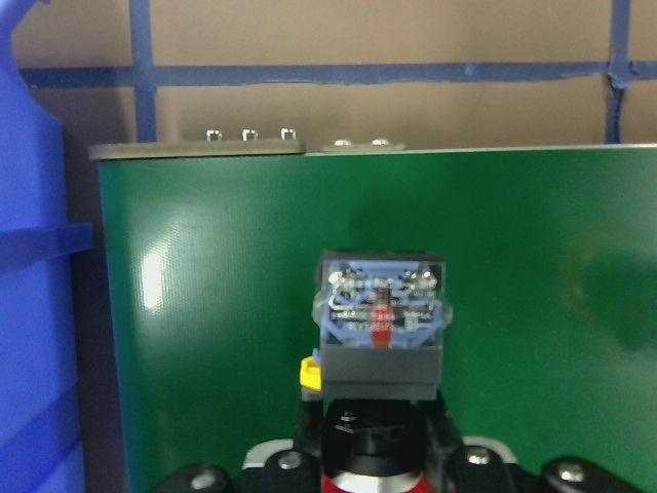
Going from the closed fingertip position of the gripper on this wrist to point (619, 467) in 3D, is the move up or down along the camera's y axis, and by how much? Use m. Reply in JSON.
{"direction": "down", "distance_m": 0.032}

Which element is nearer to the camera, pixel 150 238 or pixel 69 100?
pixel 150 238

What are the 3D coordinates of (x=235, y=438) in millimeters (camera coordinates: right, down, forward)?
(-37, 74, 186)

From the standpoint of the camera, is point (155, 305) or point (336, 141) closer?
point (155, 305)

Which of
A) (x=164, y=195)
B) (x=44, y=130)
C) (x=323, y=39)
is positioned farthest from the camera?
(x=323, y=39)

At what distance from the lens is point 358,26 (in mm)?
240

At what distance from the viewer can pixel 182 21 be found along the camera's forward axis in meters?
0.24

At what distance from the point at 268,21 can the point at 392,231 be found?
13.4cm

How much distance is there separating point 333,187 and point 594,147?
0.329ft

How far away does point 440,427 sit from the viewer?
130 mm

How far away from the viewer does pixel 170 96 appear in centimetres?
24.0

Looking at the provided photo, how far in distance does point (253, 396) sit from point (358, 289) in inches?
3.13

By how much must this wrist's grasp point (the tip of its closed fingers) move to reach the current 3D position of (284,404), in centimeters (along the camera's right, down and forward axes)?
(-3.0, 0.3, 2.5)

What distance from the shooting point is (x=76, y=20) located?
234 millimetres

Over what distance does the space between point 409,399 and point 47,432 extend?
18.1 centimetres

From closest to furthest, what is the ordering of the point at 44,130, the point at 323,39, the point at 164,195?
the point at 164,195 → the point at 44,130 → the point at 323,39

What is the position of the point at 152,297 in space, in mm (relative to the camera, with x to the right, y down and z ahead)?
(-68, 18, 180)

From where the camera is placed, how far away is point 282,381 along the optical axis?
18.4 cm

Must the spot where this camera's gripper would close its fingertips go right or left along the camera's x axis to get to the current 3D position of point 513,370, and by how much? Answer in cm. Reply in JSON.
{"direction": "right", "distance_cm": 5.9}

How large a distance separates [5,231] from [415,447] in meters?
0.17

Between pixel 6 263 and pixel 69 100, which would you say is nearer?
pixel 6 263

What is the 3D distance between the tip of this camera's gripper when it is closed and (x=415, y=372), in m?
0.04

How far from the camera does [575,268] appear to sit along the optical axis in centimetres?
18.4

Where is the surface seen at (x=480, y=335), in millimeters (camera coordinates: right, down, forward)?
(58, 34, 185)

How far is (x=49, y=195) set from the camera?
22.3 centimetres

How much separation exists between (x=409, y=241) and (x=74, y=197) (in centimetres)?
17.4

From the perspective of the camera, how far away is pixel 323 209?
0.584 ft
